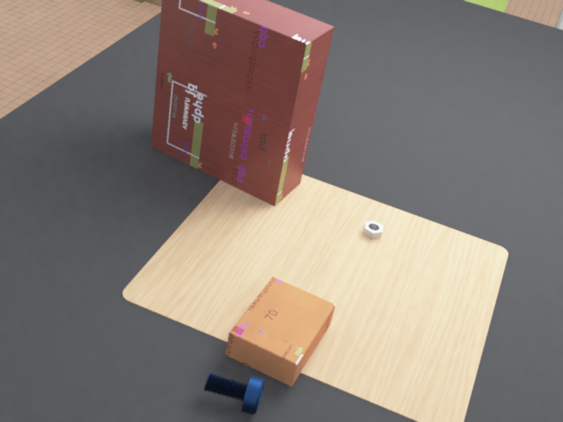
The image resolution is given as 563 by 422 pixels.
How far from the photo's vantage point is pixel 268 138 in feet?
2.79

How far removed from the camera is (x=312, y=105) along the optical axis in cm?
85.9

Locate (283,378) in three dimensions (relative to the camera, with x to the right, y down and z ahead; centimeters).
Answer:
(0.2, 14.4, 68.9)

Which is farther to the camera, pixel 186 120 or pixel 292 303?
pixel 186 120

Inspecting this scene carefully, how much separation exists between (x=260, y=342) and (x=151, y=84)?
0.50m

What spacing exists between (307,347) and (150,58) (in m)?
0.58

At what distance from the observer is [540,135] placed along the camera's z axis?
1.13m

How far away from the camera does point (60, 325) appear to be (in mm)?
705

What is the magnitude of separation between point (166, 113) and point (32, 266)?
0.807 feet

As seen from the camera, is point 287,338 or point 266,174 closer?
point 287,338

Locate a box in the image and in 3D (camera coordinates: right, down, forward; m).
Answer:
(239,91), at (-0.044, -0.126, 0.841)

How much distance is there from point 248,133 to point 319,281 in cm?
18.0

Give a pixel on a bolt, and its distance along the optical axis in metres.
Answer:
(238, 390), 0.654 metres

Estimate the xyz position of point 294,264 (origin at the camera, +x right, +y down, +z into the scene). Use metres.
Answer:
(0.013, 0.055, 0.819)

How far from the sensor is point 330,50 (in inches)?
48.61

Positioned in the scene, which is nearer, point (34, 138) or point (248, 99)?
point (248, 99)

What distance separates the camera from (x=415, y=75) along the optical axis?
1.21 m

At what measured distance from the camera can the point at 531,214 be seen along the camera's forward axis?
0.96 meters

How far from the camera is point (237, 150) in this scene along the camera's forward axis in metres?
0.88
